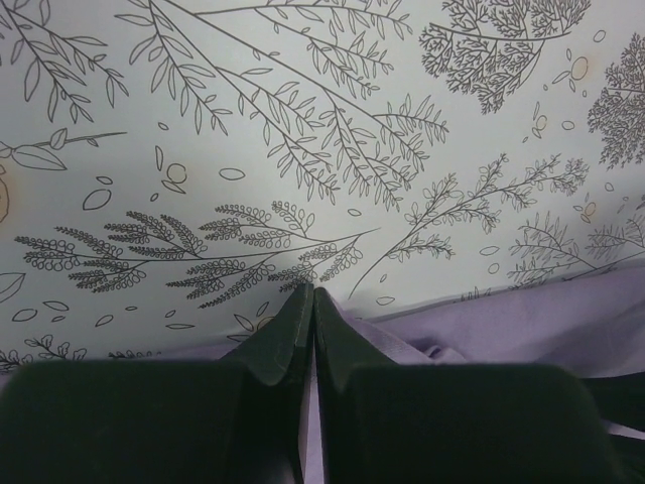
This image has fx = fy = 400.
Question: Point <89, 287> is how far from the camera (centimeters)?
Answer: 12 cm.

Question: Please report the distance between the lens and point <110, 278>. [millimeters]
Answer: 122 mm.

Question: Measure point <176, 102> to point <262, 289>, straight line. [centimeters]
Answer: 7 cm.

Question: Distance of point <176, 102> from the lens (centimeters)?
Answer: 11 cm.

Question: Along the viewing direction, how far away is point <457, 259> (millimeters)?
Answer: 175 mm.

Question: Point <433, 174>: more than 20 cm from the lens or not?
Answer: No.

